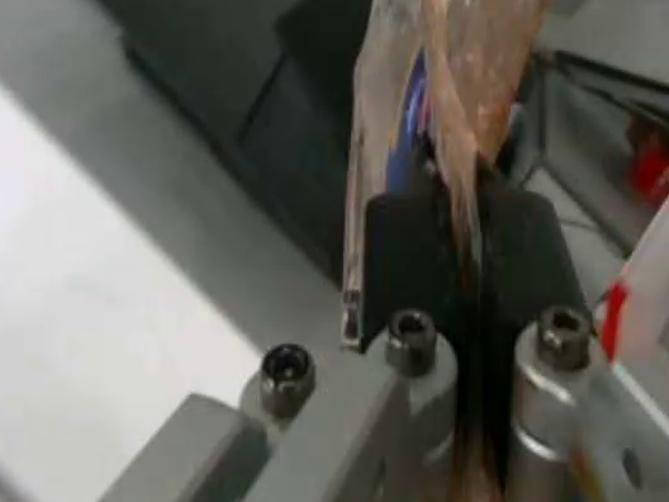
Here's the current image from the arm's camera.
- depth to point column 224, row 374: 96.6 cm
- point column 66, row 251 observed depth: 95.6 cm
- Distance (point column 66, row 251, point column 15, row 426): 32.0 cm
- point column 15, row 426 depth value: 113.0 cm
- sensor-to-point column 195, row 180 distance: 101.9 cm
